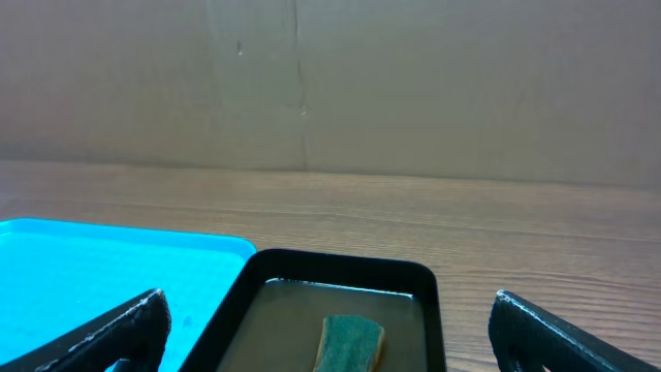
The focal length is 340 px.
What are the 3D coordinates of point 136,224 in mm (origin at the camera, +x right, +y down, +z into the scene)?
(-283, 59, 495)

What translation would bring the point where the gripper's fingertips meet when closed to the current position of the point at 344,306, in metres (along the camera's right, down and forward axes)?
(0.017, 0.087, 0.241)

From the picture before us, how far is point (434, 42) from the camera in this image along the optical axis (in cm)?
51.9

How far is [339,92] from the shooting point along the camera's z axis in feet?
1.902

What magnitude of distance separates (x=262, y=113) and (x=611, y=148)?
0.593m

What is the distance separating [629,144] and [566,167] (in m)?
0.092

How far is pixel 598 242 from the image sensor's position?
42.5 cm

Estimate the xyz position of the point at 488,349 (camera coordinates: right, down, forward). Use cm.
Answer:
(14.0, 14.4, 29.0)

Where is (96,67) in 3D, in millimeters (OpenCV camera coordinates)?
(-444, -225, 638)

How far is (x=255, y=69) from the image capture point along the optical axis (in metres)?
0.585

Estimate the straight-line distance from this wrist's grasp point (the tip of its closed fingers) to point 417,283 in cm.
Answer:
26.3

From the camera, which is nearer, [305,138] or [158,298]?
[158,298]

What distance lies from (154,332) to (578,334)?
100mm

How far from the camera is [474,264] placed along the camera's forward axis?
394mm

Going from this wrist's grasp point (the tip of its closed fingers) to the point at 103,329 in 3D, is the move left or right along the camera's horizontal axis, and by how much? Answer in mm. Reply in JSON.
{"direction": "left", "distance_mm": 47}

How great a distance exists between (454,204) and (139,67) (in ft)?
2.006

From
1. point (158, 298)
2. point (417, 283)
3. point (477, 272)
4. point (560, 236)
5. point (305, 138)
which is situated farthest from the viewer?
point (305, 138)

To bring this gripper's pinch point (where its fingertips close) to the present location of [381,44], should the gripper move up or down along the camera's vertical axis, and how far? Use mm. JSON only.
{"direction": "up", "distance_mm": 258}

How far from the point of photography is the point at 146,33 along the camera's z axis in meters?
0.589

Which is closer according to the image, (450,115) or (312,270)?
(312,270)

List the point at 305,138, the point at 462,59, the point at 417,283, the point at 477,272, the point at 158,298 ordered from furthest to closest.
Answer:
the point at 305,138
the point at 462,59
the point at 477,272
the point at 417,283
the point at 158,298

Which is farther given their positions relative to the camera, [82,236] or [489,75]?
[489,75]

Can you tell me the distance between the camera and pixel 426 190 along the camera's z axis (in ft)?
1.876

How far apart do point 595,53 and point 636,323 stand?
1.255ft

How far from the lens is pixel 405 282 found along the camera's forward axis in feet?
1.116

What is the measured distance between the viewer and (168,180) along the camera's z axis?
0.638 meters

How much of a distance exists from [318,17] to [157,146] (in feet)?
1.380
